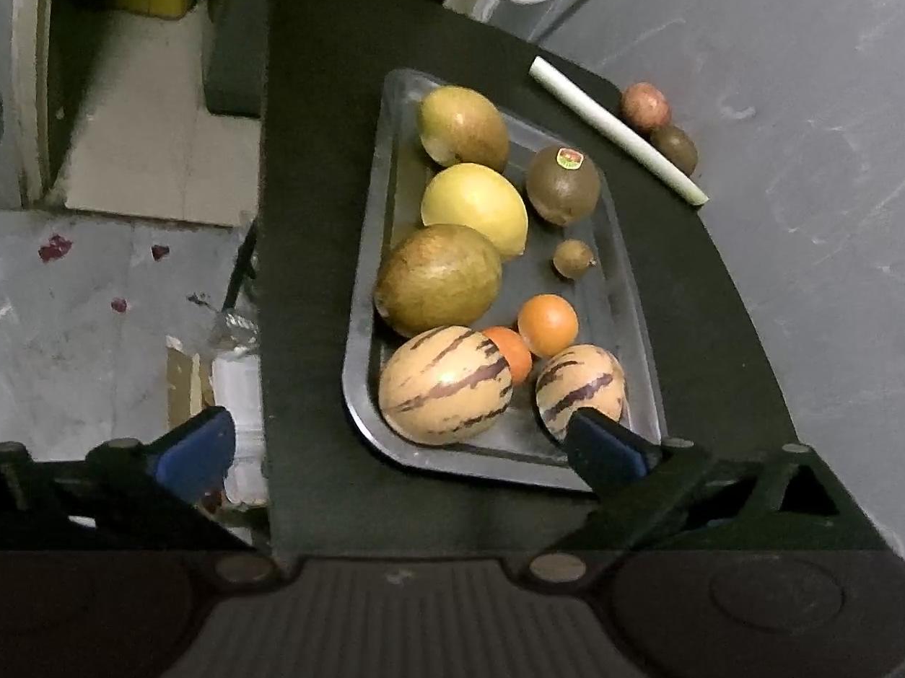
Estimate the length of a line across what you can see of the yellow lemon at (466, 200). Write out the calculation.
Actual span ≈ 6.0 cm
Opposite edges: (427, 184), (528, 227)
Apparent span = √((528 − 427)² + (227 − 184)²) = 110 px
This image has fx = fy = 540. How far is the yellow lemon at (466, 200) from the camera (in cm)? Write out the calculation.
Depth = focal length × actual span / apparent span = 540 × 6.0 / 110 = 29.5 cm
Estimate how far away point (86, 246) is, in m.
0.985
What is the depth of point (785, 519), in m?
0.062
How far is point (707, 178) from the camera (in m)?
0.538
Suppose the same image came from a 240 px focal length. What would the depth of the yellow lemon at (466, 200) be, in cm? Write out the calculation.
Depth = focal length × actual span / apparent span = 240 × 6.0 / 110 = 13.1 cm
